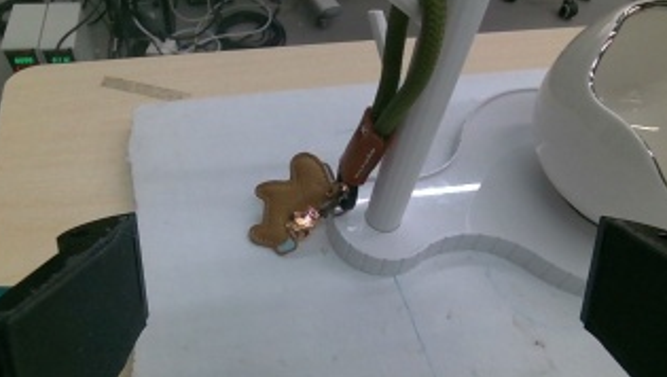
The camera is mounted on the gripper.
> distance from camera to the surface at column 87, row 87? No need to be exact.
It's about 34 centimetres away.
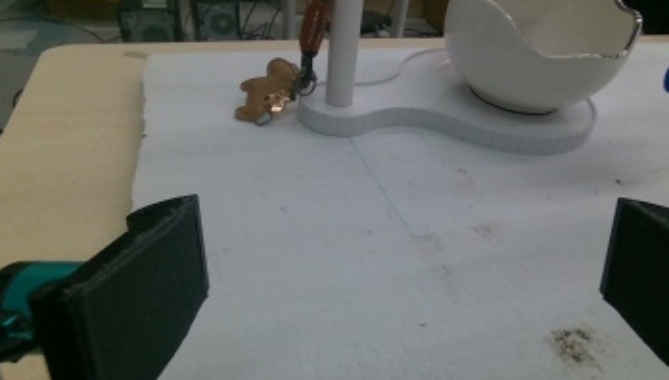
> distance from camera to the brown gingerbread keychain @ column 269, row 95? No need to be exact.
It's about 30 centimetres away.
